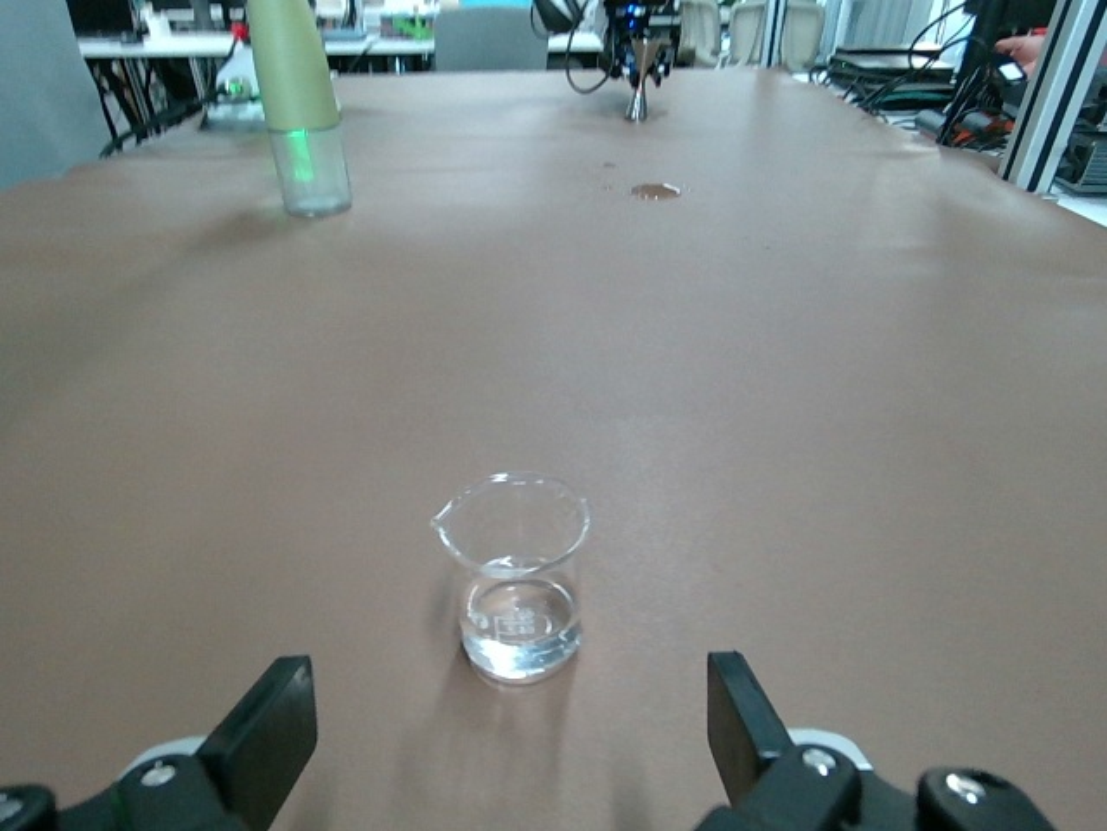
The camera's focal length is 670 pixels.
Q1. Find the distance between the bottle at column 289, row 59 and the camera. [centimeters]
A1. 62.4

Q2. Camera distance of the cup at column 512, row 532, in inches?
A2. 12.0

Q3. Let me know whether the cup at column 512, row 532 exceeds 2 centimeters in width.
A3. Yes.

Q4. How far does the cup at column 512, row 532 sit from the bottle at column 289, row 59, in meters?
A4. 0.554

